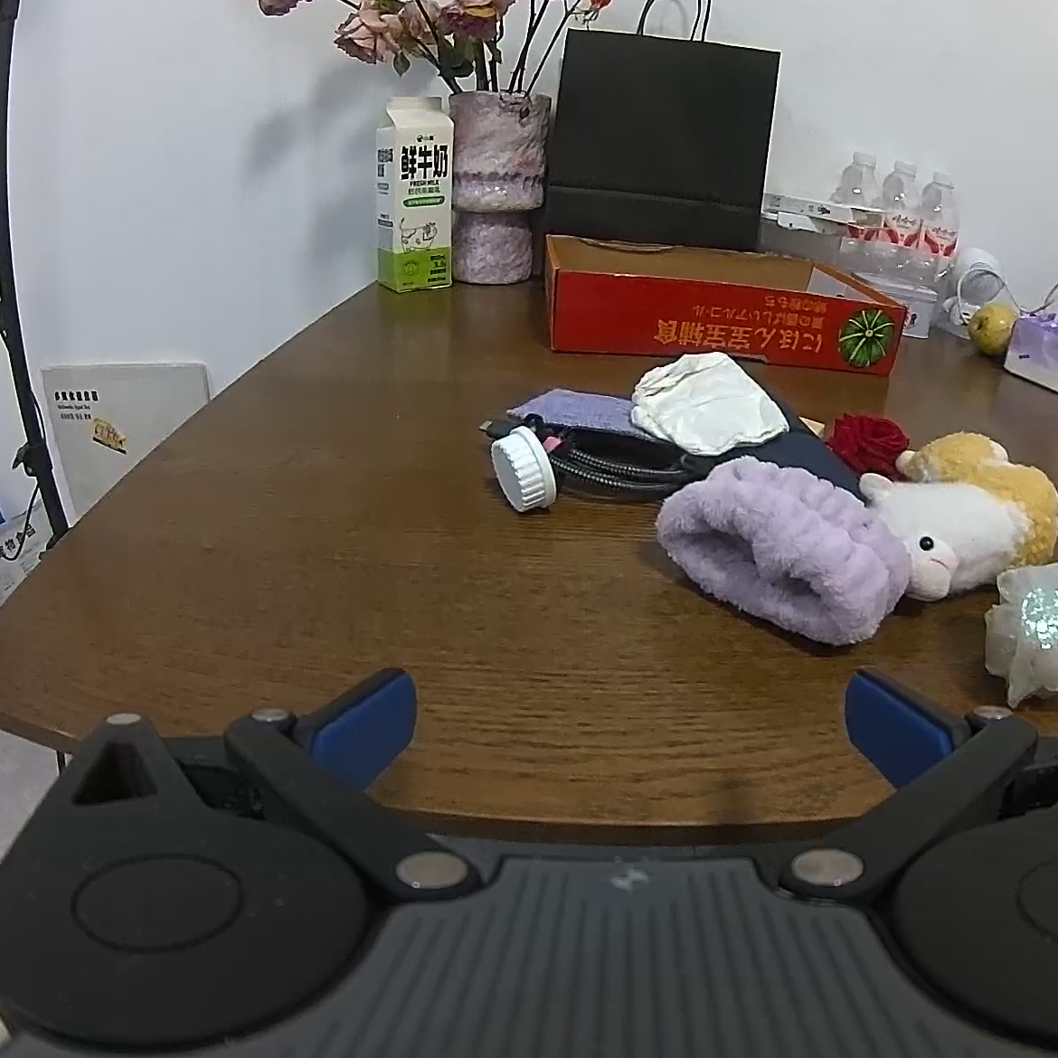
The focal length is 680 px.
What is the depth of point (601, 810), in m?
0.19
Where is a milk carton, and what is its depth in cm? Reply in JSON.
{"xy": [416, 146], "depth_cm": 64.7}
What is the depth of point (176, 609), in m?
0.24
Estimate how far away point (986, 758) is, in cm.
7.9
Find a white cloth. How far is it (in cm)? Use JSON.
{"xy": [703, 403], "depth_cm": 37.0}
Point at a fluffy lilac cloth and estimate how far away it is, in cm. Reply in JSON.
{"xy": [768, 538], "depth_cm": 24.5}
